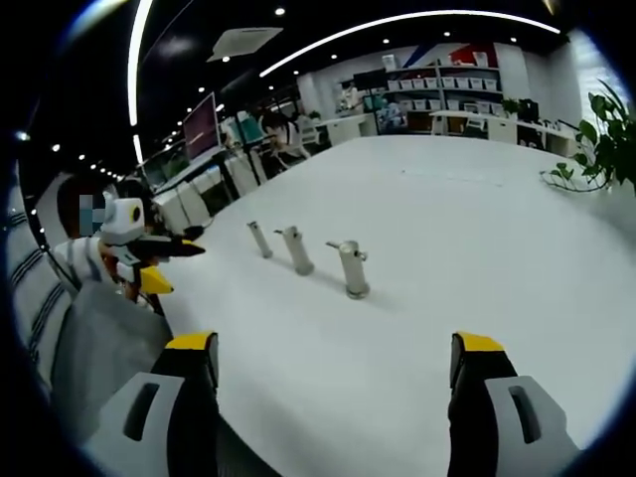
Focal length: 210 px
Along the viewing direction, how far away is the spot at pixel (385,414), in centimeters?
I'd say 11.9 cm.
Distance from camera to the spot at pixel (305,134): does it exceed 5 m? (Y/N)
N
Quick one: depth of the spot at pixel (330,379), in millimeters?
That's 157 mm.
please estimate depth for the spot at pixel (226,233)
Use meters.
Approximately 0.460 m.
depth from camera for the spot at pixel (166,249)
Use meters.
Somewhere near 0.277 m.
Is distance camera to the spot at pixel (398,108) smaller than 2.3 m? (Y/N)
N
